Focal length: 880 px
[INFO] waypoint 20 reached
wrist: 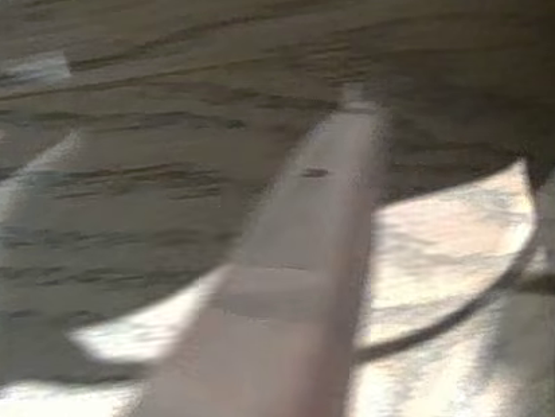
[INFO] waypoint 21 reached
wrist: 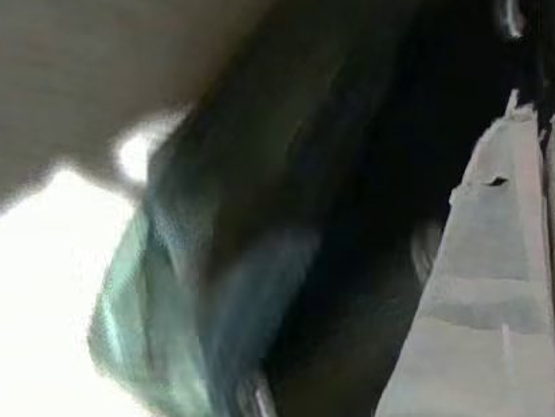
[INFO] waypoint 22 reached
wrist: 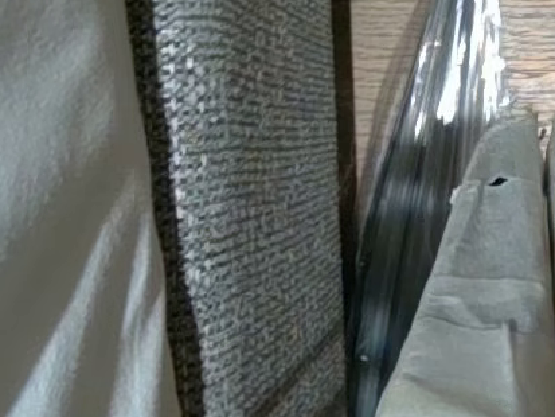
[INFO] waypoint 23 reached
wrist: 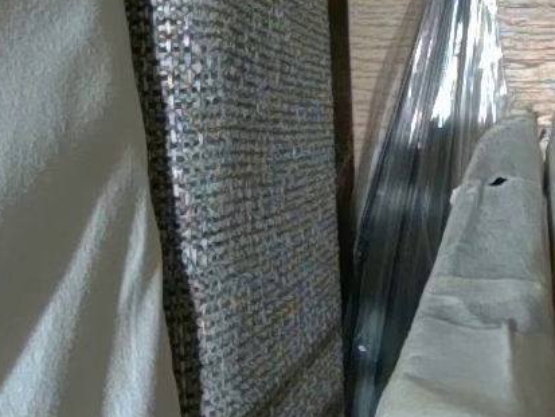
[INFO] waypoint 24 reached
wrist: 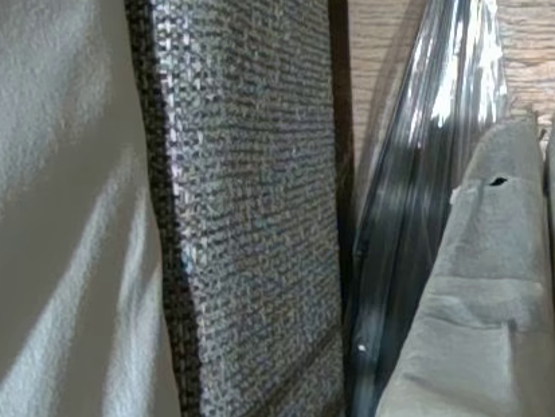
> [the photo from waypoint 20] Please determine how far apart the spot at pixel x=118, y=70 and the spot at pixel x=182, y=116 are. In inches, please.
Around 0.5 inches.
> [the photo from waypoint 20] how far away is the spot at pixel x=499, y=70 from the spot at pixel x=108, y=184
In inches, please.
Around 3.0 inches.
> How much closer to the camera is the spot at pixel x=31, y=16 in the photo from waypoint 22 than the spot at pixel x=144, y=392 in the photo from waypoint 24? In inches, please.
1.6 inches.
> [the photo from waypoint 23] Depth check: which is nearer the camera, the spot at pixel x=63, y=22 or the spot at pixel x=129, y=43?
The spot at pixel x=63, y=22.
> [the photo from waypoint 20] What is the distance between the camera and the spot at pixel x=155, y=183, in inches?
Around 6.3 inches.
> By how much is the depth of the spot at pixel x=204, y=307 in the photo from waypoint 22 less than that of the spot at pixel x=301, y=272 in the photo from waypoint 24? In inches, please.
3.6 inches.
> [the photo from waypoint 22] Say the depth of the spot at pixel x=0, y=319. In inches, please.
Around 7.0 inches.
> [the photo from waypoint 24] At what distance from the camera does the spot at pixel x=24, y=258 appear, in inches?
Around 7.3 inches.
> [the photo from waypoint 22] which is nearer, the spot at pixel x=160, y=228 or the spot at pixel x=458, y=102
The spot at pixel x=160, y=228.
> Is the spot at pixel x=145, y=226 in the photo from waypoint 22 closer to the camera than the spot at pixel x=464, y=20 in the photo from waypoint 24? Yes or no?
Yes.
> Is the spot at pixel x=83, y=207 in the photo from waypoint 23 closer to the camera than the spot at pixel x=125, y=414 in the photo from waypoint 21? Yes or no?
Yes.
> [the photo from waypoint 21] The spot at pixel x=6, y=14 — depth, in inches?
Around 10.8 inches.
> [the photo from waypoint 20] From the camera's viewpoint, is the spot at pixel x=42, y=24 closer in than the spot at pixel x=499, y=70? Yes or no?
Yes.
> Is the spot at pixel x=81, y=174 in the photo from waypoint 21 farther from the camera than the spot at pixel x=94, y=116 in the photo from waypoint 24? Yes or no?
Yes.
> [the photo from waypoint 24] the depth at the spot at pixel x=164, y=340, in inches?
Around 9.8 inches.
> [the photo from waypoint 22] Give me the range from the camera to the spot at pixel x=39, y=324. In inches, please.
Around 7.5 inches.
